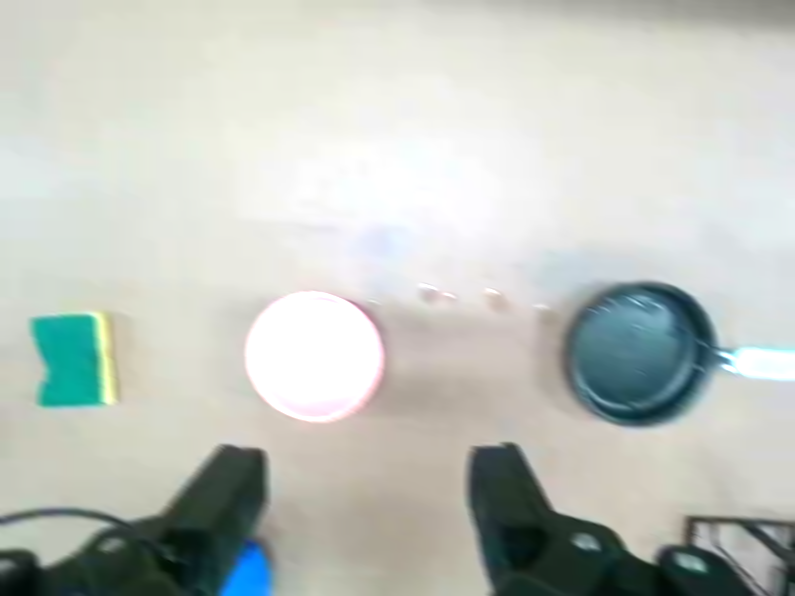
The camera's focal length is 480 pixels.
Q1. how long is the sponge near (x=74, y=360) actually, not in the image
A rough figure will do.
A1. 107 millimetres

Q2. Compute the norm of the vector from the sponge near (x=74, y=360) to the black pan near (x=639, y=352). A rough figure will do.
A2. 641 millimetres

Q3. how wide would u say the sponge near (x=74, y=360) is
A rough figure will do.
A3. 72 millimetres

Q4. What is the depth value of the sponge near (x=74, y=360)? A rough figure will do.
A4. 533 millimetres

